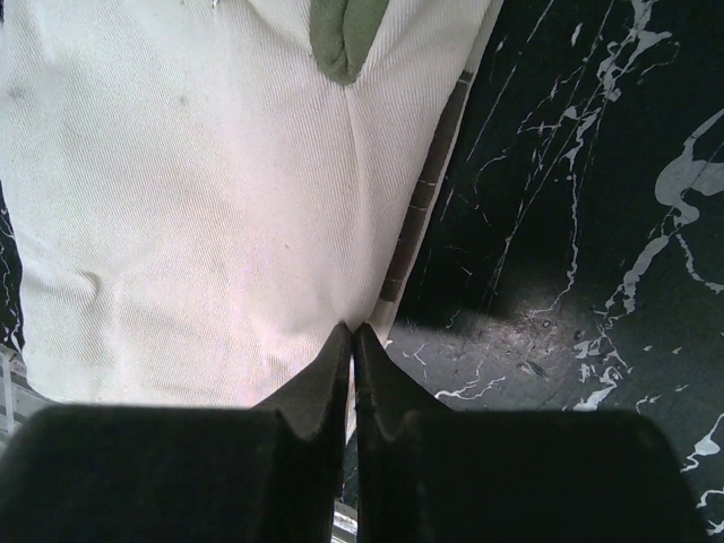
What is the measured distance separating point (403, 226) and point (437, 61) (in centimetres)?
5.1

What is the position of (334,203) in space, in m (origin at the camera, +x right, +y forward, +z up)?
(-0.009, 0.139, 0.023)

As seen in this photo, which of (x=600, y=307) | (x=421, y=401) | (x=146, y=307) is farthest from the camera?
(x=146, y=307)

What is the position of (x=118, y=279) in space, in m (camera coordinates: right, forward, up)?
(-0.101, 0.182, -0.001)

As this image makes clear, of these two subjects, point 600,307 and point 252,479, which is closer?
point 252,479

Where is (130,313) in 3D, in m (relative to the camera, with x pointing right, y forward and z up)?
(-0.098, 0.186, -0.016)

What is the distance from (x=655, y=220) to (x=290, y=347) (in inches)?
5.06

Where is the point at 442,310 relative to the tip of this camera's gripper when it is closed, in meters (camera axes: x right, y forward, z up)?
(0.030, 0.006, 0.008)

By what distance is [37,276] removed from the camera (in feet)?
0.629

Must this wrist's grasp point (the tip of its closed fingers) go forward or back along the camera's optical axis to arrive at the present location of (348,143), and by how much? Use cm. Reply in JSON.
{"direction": "back", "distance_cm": 1.9}

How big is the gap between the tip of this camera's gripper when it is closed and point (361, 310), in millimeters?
9

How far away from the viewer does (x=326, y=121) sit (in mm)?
129

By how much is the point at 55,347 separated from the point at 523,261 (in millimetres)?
203

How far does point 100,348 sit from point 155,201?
0.078m

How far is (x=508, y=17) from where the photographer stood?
118mm

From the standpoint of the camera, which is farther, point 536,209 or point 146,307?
point 146,307

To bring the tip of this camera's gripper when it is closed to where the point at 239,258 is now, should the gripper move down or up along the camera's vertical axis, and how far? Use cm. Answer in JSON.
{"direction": "up", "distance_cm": 2.6}

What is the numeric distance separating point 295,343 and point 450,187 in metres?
0.081

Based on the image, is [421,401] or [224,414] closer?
[224,414]

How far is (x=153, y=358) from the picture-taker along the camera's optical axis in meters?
0.190

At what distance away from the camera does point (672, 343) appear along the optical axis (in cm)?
13.9

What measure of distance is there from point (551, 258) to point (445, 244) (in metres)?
0.033

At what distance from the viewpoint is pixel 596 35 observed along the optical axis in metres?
0.114

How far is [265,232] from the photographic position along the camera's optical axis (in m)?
0.157

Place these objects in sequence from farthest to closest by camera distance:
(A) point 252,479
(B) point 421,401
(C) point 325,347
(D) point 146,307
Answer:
(D) point 146,307
(C) point 325,347
(B) point 421,401
(A) point 252,479

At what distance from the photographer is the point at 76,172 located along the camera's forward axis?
16.7 cm

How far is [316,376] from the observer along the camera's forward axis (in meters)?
0.096
